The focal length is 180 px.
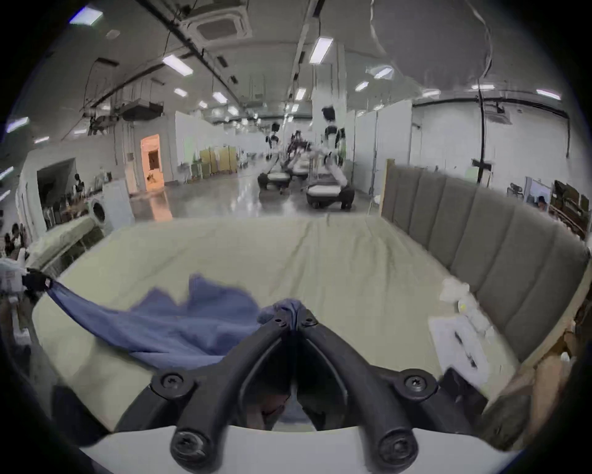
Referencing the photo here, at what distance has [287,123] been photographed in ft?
22.19

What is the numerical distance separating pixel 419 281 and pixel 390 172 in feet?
2.29

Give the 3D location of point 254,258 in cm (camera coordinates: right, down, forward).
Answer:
(-15.1, 7.8, 62.0)

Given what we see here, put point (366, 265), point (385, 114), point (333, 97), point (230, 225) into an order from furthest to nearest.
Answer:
point (333, 97) > point (385, 114) > point (230, 225) > point (366, 265)

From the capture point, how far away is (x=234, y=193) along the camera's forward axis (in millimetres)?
3779

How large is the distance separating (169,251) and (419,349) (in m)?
0.94

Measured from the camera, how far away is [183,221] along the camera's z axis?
972 millimetres

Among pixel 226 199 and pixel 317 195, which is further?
pixel 226 199

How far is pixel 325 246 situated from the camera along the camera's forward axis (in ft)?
2.32

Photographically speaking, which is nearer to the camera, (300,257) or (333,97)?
(300,257)

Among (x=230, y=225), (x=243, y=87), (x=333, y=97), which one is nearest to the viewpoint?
(x=230, y=225)

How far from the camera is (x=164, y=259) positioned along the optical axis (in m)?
0.59

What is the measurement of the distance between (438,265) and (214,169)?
816.4 centimetres

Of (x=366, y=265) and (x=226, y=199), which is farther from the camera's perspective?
(x=226, y=199)

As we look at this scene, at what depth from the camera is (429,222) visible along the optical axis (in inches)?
24.47

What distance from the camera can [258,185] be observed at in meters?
4.38

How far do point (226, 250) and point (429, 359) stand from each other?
74.7cm

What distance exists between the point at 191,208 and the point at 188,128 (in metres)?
5.29

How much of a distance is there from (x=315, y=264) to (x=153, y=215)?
11.677 feet

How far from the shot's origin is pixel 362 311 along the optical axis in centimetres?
40.3

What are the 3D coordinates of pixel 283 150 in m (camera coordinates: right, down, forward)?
(-0.269, -1.840, 3.431)

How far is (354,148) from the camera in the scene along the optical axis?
142.22 inches

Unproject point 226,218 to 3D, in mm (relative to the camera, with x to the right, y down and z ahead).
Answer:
(-419, -111, 1001)
